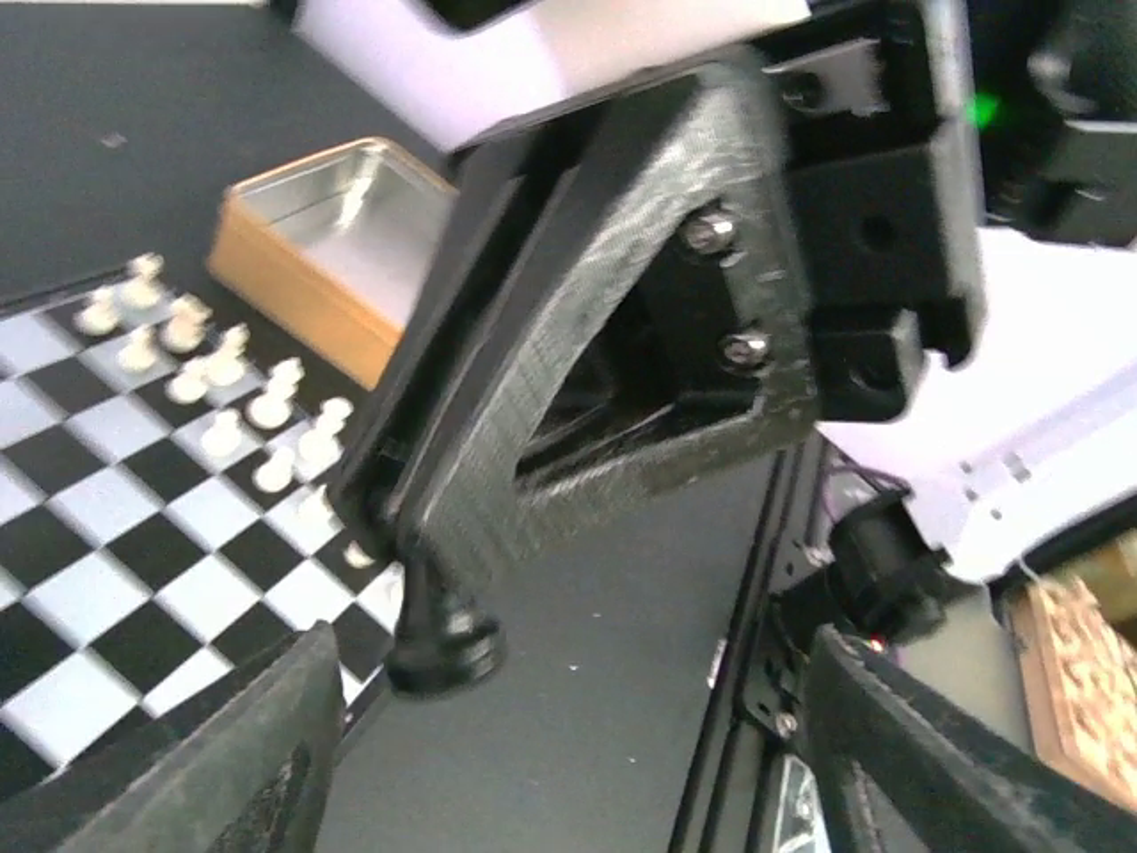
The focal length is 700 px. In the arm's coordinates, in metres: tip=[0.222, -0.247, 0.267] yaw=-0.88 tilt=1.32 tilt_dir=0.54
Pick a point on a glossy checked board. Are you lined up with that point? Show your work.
Glossy checked board: at (151, 569)
Spot straight below the gripper: below the image
Offset right in the image ≈ -0.081 m
Offset up in the image ≈ 0.133 m
Image right, in the arm's axes = (cos(yaw), sin(yaw)) = (cos(-0.88), sin(-0.88)) = (0.637, -0.771)
Image up, in the arm's axes = (-sin(yaw), cos(yaw)) = (0.771, 0.637)
Move = offset right · image right + offset up · image up = -0.081 · (0.637, -0.771) + 0.133 · (0.771, 0.637) = (0.051, 0.147) m
New position = tip + move = (0.222, -0.247) + (0.051, 0.147) = (0.273, -0.100) m
Length of the move = √(0.051² + 0.147²) = 0.156 m
Lined up (within 0.02 m)? 0.156 ≥ 0.02, so no
